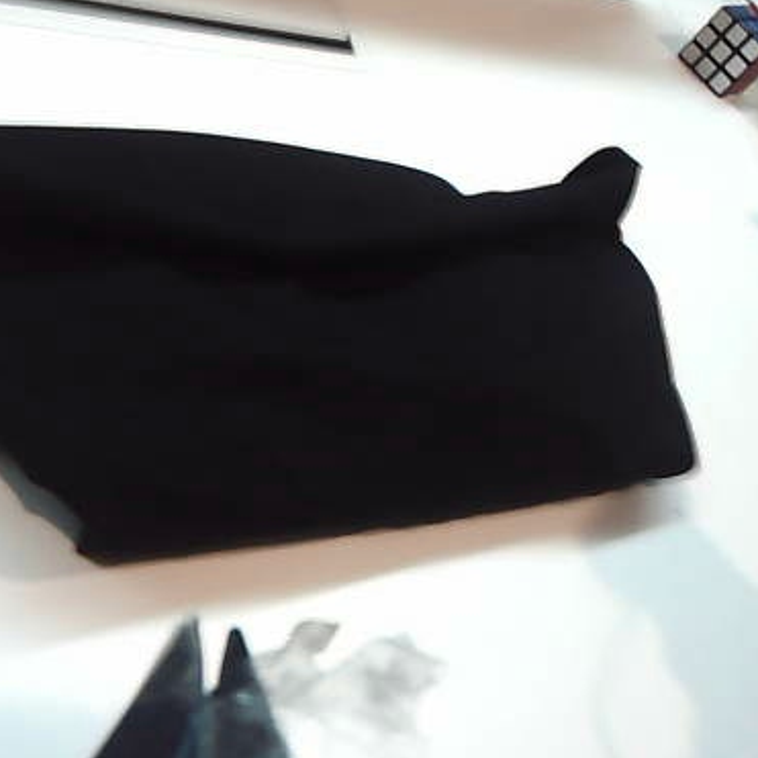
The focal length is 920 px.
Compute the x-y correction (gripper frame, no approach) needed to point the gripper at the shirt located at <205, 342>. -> Left 3.1 cm and down 11.4 cm.
